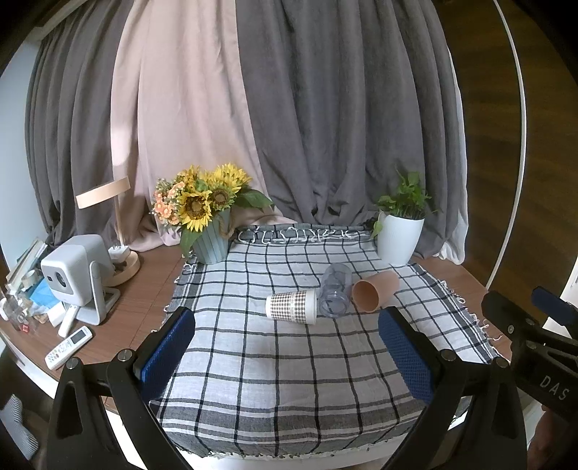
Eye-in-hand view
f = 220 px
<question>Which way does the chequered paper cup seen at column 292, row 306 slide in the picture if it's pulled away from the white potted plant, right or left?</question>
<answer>left</answer>
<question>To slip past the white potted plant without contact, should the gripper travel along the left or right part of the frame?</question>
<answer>left</answer>
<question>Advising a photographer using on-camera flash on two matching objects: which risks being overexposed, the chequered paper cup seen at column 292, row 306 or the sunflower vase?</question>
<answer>the chequered paper cup</answer>
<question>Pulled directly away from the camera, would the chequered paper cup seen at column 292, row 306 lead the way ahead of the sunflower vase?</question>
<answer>no</answer>
